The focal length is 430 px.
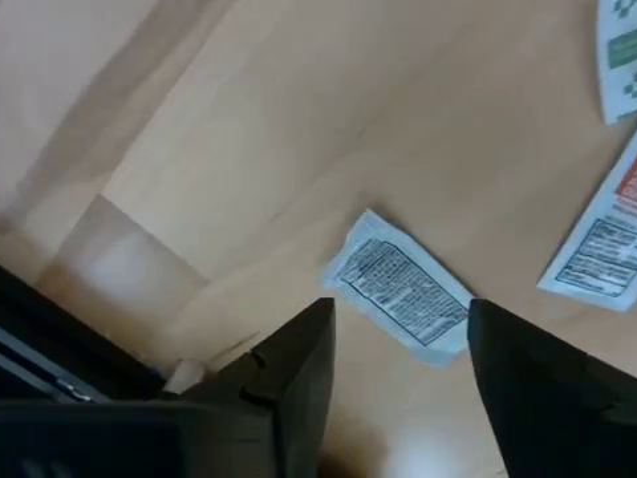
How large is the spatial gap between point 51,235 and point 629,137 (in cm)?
17.9

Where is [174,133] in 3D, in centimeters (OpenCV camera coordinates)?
(-4.1, -3.0, 12.7)

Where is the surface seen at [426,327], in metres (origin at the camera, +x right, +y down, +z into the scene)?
(0.037, 0.030, 0.145)

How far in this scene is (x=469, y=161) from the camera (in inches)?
4.64

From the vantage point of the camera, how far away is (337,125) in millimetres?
119

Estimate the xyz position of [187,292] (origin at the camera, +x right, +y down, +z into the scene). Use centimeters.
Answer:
(-4.5, 1.9, 15.3)

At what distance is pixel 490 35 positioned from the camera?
4.05 inches

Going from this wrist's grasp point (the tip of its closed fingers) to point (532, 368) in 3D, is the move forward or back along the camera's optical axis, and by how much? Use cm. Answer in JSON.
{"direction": "back", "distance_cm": 4.2}

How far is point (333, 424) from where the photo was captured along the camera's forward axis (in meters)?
0.173

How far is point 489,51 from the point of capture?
10.4 centimetres

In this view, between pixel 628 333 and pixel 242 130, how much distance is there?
0.140 meters

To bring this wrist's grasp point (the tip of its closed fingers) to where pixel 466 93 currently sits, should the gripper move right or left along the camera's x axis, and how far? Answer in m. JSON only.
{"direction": "right", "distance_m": 0.021}

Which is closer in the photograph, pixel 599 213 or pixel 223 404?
pixel 223 404

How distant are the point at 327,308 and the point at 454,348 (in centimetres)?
2.9

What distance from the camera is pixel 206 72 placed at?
4.62 inches

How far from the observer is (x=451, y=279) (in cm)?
13.5

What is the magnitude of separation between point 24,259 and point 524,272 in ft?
0.552

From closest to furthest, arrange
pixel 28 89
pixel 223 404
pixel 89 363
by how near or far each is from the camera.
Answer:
1. pixel 223 404
2. pixel 28 89
3. pixel 89 363

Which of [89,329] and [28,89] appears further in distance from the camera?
[89,329]

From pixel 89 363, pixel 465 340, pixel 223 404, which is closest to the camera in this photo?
pixel 223 404

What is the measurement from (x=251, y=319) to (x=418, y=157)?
0.081 metres

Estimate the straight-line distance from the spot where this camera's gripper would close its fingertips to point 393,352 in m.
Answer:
0.049

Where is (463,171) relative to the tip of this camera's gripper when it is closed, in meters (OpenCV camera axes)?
(0.023, -0.039, 0.011)

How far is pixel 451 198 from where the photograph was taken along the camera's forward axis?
0.405 feet

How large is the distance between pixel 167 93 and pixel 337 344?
0.319ft

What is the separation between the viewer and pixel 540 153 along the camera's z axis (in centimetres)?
11.4
